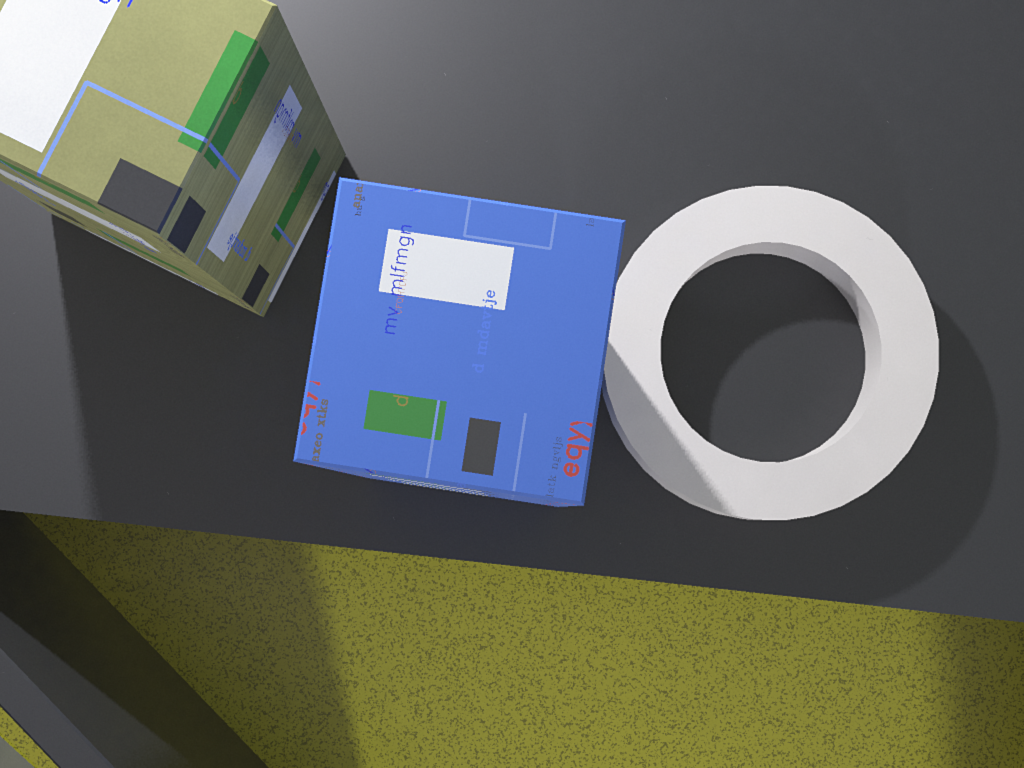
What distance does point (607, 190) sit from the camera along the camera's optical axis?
1.845 feet

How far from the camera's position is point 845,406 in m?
0.56

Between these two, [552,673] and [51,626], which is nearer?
[51,626]

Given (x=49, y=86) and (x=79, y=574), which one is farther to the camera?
(x=79, y=574)

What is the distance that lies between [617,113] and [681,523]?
5.89 inches

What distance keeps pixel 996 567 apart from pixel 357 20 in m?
0.30

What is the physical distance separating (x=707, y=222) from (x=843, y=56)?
0.288 ft

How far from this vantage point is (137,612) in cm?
72.6

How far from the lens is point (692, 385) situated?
557 millimetres

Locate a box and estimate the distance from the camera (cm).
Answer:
[460, 343], 36.1 cm

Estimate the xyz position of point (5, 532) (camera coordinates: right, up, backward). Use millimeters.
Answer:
(-219, -64, -674)

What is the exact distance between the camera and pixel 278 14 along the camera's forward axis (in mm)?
401

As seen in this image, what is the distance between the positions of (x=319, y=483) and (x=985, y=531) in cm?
23.7

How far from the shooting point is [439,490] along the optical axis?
55.4cm

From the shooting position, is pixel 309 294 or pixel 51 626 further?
pixel 51 626

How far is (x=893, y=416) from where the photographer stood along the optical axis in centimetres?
53.2

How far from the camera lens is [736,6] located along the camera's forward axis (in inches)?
22.36

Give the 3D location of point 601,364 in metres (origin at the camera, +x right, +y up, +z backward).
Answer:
(0.021, 0.005, -0.361)
